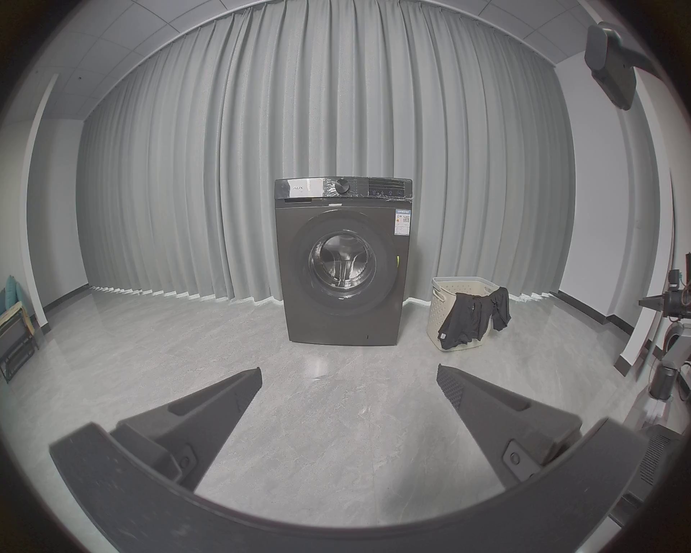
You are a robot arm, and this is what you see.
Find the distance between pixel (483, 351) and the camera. 87.7 centimetres
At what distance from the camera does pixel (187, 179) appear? 113.6 centimetres
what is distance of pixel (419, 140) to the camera 111.0 centimetres
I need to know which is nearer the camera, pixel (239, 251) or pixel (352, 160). pixel (352, 160)
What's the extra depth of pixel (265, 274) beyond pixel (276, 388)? 74.0 centimetres
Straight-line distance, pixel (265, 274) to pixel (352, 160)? 108.1 centimetres
